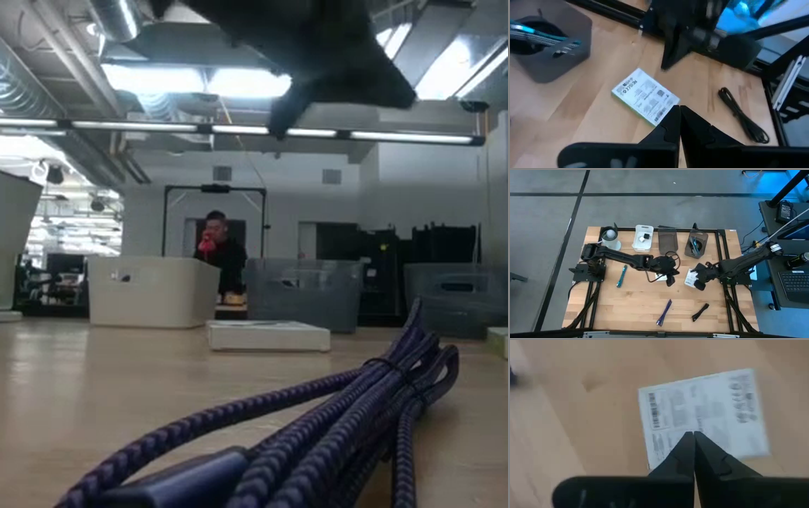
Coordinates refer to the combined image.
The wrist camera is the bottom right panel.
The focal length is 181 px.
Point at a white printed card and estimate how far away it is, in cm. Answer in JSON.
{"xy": [705, 416], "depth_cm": 17.9}
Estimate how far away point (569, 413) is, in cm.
20.8
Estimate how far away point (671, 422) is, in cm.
18.3
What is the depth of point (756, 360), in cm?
18.8
